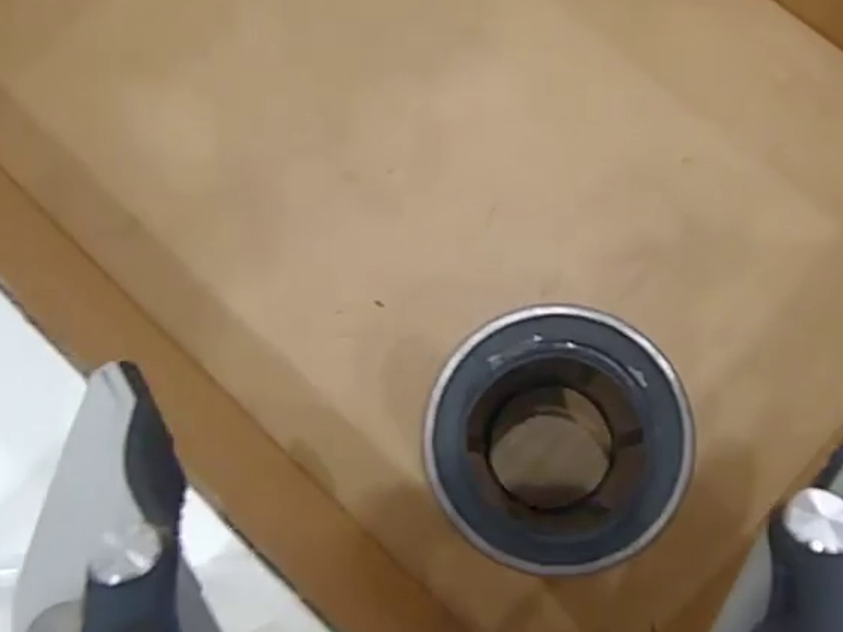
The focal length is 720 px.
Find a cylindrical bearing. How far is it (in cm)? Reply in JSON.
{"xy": [559, 435], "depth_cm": 20.1}
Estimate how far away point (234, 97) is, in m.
0.226
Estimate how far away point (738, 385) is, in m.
0.201
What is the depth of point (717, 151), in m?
0.212
